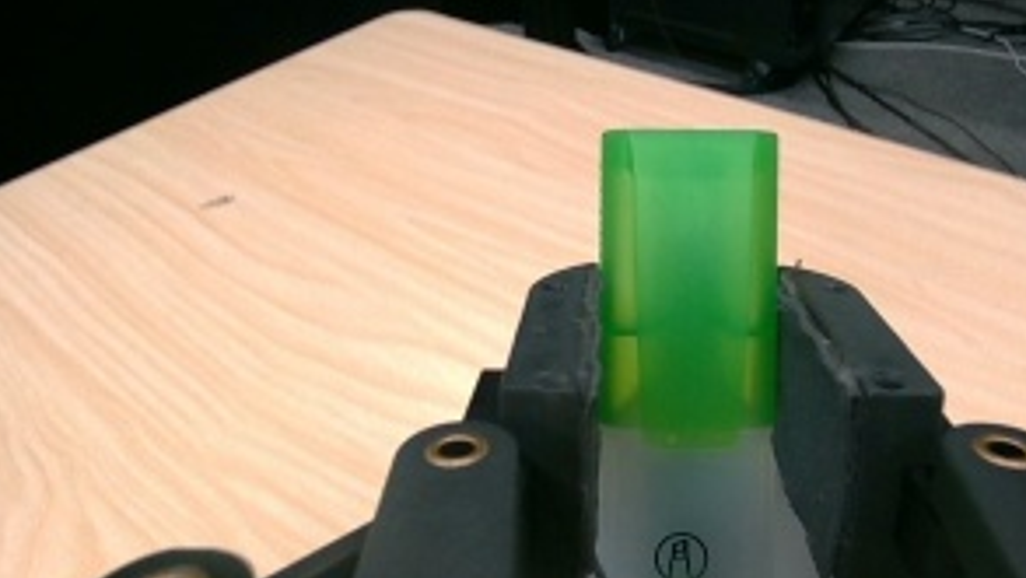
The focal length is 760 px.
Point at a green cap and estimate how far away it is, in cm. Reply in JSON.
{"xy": [688, 180], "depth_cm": 9.1}
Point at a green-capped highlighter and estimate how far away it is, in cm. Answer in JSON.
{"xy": [688, 404], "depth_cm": 9.2}
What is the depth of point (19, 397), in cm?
27.6
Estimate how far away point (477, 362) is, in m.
0.28
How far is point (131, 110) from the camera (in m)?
0.99
